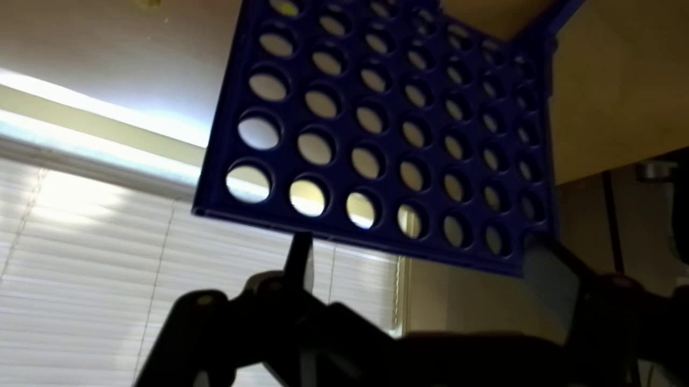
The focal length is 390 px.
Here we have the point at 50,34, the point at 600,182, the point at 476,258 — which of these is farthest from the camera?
the point at 600,182

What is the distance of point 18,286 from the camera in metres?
0.562

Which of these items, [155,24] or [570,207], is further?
[570,207]

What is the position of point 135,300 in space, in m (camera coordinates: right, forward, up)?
(-0.339, 0.635, -0.168)

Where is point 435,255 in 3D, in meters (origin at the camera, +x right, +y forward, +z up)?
(0.056, 0.252, -0.038)

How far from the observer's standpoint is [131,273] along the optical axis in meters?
0.641

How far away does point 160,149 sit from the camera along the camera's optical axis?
0.717m

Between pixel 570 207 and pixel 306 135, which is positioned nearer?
pixel 306 135

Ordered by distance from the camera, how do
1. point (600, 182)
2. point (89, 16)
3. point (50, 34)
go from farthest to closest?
point (600, 182), point (50, 34), point (89, 16)

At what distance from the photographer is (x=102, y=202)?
2.119ft

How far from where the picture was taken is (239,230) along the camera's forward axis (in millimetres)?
753

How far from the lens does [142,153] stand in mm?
705

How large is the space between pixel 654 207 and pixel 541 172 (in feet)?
3.536

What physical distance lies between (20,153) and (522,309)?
115.5 cm

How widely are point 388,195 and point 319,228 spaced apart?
2.08 inches

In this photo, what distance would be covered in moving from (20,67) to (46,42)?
0.096 m

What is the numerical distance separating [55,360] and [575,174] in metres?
0.850

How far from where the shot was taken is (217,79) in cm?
51.4

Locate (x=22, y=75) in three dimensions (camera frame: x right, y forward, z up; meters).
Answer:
(-0.454, 0.553, 0.170)

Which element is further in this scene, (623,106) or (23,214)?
(23,214)

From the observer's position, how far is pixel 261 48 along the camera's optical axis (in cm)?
24.2

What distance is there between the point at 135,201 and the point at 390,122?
1.851 feet

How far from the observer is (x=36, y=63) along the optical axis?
522 mm
